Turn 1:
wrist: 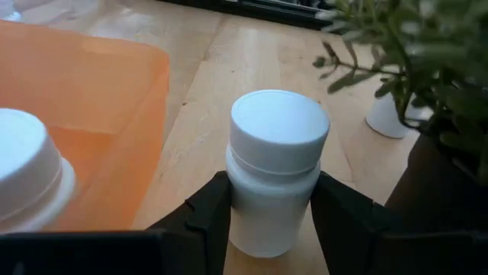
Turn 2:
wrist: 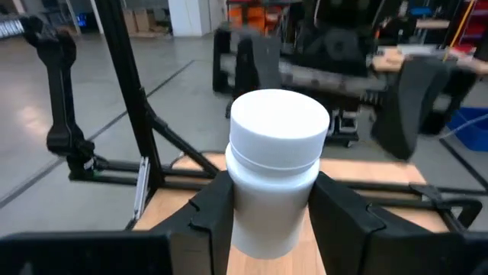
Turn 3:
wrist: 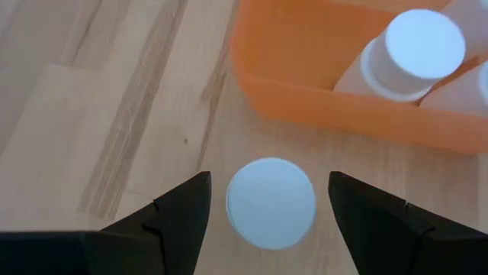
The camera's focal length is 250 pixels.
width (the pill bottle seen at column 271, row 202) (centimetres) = 3.7
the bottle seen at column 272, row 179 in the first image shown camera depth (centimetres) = 8.6
